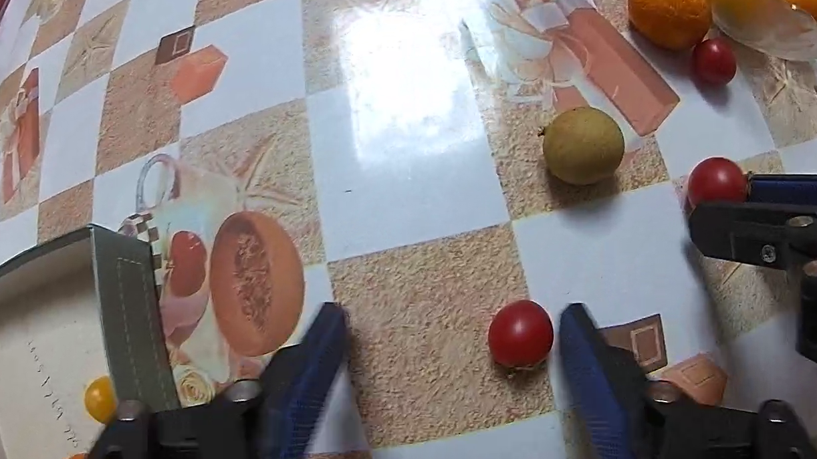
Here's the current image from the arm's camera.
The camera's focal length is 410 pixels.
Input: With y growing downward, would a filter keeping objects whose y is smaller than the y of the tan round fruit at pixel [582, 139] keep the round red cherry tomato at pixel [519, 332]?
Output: No
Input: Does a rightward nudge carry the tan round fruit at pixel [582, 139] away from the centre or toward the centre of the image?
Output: Away from the centre
